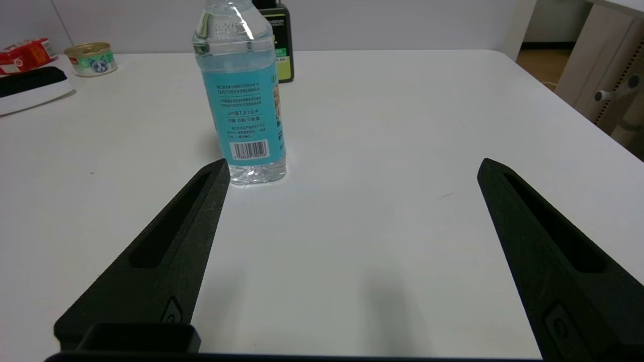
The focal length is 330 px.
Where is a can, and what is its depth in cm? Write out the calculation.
Location: (91, 58)
Edge pixels: (86, 43), (95, 76)
Apparent span = sqrt((95 - 86)^2 + (76 - 43)^2) = 34 px
Actual span ≈ 5.5 cm
Distance from the camera = focal length * actual span / apparent span = 330 * 5.5 / 34 = 53.4 cm
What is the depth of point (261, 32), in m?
0.244
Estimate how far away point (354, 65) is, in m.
0.557
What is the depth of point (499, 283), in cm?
23.7
